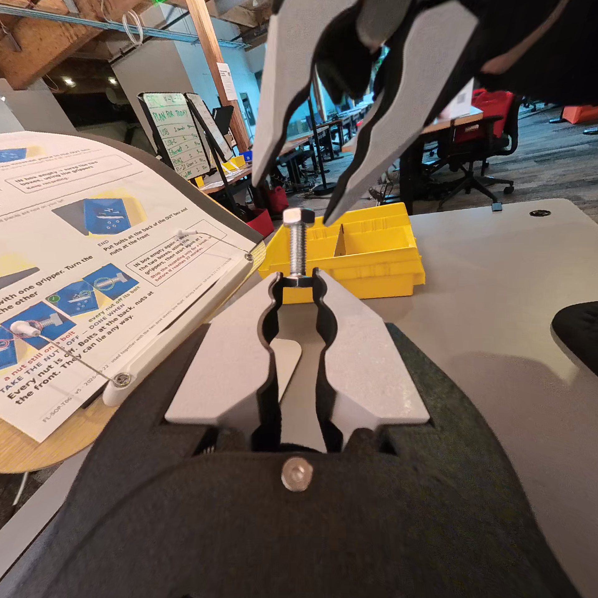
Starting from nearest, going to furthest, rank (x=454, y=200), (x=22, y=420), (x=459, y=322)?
(x=22, y=420)
(x=459, y=322)
(x=454, y=200)

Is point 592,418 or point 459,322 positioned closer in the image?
point 592,418

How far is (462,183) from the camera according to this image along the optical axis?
224.7cm

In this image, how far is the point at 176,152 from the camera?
3.624 ft

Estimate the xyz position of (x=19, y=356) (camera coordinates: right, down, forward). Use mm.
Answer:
(-210, 43, 189)

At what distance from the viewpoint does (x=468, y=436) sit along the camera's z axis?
0.06 m

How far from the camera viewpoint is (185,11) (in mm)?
4793

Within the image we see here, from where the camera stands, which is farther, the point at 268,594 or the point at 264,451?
the point at 264,451

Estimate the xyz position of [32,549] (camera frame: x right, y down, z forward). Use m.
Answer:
(-0.299, 0.282, 0.282)

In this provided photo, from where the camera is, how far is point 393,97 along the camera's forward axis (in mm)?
116

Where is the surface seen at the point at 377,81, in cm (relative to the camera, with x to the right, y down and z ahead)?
(4.4, -12.1, 14.1)

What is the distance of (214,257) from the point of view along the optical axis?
1.044ft

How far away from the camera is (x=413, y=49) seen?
0.354 feet

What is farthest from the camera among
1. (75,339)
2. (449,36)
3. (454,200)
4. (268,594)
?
(454,200)

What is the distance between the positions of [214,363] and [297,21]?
0.14 metres

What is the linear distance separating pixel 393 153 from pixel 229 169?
2880mm

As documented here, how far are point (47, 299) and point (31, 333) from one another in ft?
0.14

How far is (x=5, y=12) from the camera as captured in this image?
9.577 ft

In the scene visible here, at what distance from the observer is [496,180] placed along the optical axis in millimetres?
2213

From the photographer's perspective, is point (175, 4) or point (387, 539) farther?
point (175, 4)

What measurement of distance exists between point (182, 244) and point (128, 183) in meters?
0.11

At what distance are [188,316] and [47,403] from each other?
0.374 ft

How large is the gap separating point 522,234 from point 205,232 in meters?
0.60
